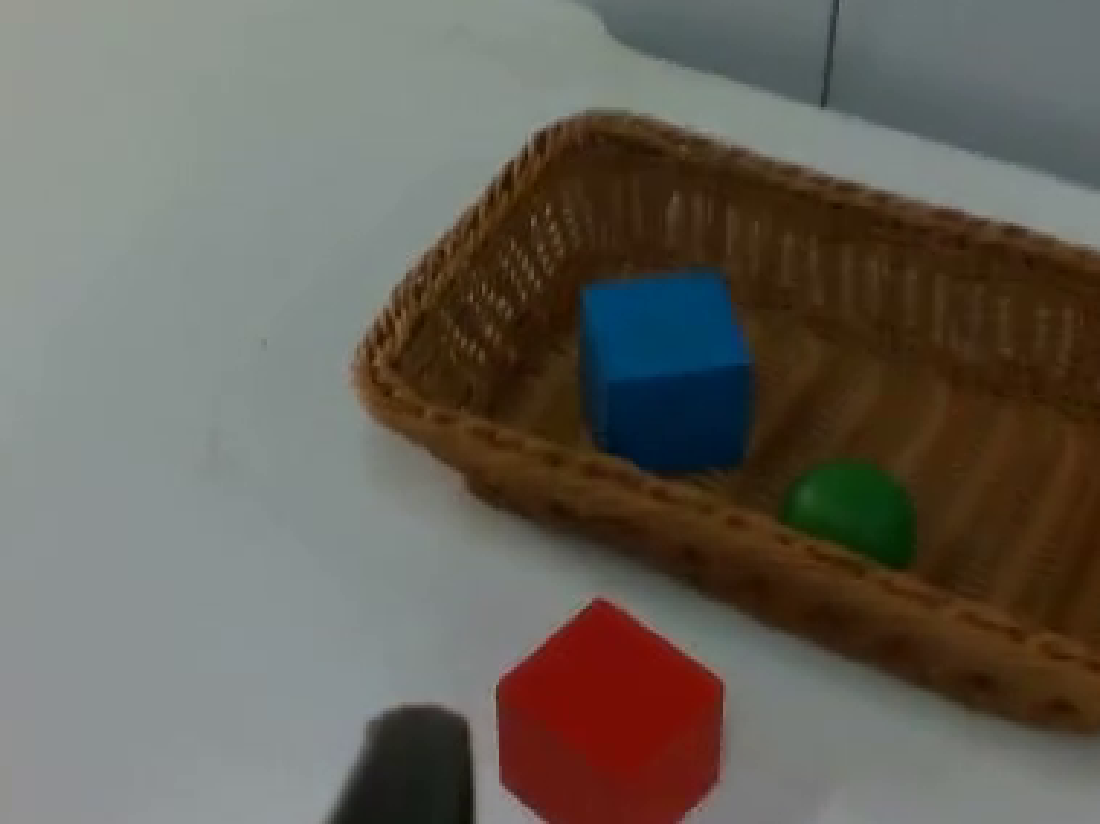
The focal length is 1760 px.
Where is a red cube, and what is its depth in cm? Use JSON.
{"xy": [610, 715], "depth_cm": 50.6}
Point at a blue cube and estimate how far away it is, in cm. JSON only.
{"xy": [668, 390], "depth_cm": 59.4}
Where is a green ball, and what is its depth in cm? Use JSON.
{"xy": [843, 503], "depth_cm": 56.4}
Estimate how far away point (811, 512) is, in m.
0.566
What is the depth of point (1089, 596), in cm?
58.0
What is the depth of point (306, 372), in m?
0.704
